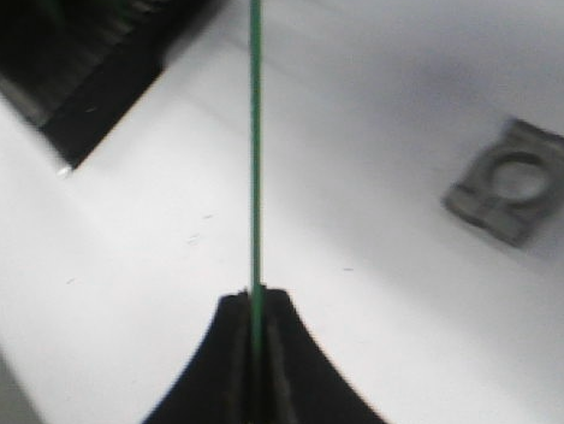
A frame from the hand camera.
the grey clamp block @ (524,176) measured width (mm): 53
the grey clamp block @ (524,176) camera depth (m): 0.27
